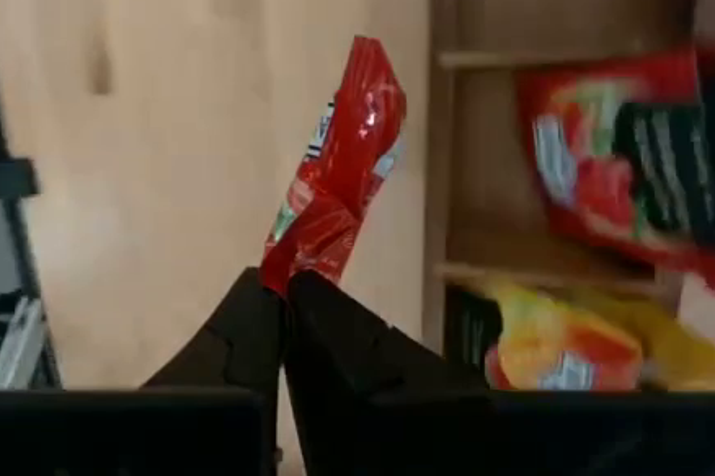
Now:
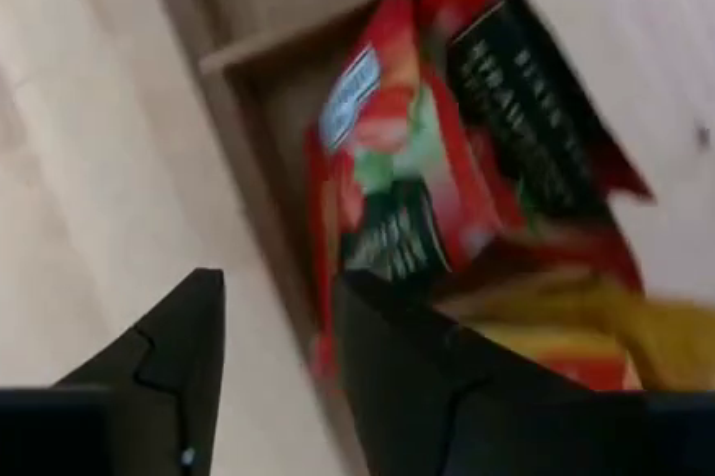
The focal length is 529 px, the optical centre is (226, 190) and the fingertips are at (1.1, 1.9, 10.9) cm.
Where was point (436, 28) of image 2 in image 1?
[630, 91]
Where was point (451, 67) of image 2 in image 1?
[622, 115]
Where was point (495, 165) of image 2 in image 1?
[628, 186]
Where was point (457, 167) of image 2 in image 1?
[596, 174]
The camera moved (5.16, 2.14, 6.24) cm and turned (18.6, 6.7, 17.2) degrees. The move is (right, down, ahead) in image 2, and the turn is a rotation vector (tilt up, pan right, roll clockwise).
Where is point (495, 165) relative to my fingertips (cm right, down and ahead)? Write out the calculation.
Match in image 1: (628, 186)
Lens distortion: small
Without the rotation = (628, 186) rotated by (-18.6, -6.7, -17.2) degrees = (550, 248)
Disparity in y = 248 - 165 = 83 px
Pixels from centre = 248 - 190 = 58 px
Depth = (focal length * move down - pixels from centre * move ahead) / disparity = (529 * 2.14 - 58 * 6.24) / 83 = (1132.06 - 361.92) / 83 = 770.14 / 83 = 9.3 cm
Right of the camera = (x - centre x) * depth / focal length = (495 - 226) * 9.3 / 529 = 4.7 cm
Down from the camera = (y - centre y) * depth / focal length = (165 - 190) * 9.3 / 529 = -0.4 cm
Offset = (right, down, depth) - fingertips = (4.7, -0.4, 9.3) - (1.1, 1.9, 10.9) = (3.6, -2.3, -1.6) cm
Is that point where the fingertips would close? no
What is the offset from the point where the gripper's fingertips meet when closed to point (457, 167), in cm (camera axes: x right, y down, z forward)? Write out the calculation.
Match in image 1: (596, 174)
Lens distortion: small
Without the rotation = (596, 174) rotated by (-18.6, -6.7, -17.2) degrees = (519, 247)
Disparity in y = 247 - 167 = 80 px
Pixels from centre = 247 - 190 = 57 px
Depth = (focal length * move down - pixels from centre * move ahead) / disparity = (529 * 2.14 - 57 * 6.24) / 80 = (1132.06 - 355.68) / 80 = 776.38 / 80 = 9.7 cm
Right of the camera = (x - centre x) * depth / focal length = (457 - 226) * 9.7 / 529 = 4.2 cm
Down from the camera = (y - centre y) * depth / focal length = (167 - 190) * 9.7 / 529 = -0.4 cm
Offset = (right, down, depth) - fingertips = (4.2, -0.4, 9.7) - (1.1, 1.9, 10.9) = (3.1, -2.3, -1.2) cm
Is that point where the fingertips would close? no
